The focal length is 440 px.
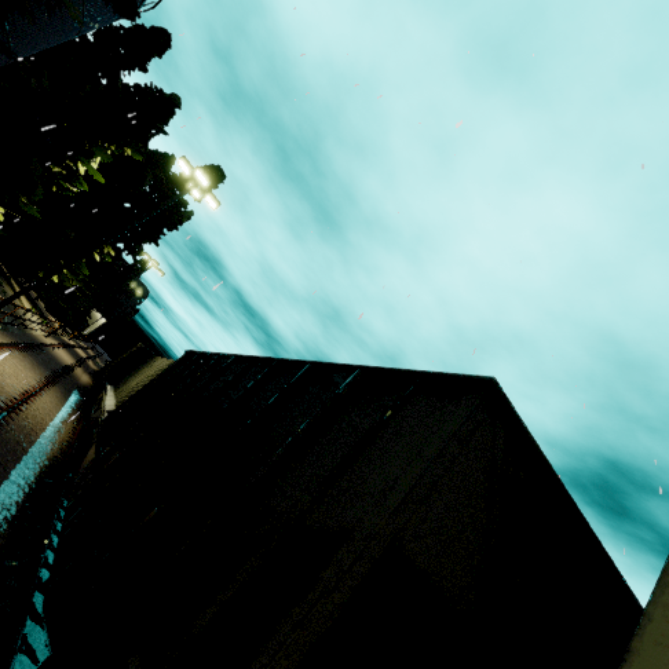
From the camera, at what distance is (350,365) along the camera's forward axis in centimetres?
433

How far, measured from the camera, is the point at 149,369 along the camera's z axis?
62.7ft

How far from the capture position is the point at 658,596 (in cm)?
138

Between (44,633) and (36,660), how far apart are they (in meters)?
0.58

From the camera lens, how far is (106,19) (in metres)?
19.7

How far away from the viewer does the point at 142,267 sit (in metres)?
66.5

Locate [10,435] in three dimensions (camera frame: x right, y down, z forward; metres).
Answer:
(-7.57, 2.31, 10.79)

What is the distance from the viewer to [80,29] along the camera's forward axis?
62.7ft

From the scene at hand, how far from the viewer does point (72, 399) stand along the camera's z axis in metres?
22.8

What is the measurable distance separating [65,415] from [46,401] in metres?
1.62

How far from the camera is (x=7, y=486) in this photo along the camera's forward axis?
8781 millimetres

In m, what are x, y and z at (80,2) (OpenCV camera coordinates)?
(-9.97, -13.18, 17.07)

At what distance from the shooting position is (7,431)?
1079 centimetres

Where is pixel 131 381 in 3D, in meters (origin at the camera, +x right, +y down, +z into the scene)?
(-8.65, 1.93, 19.39)
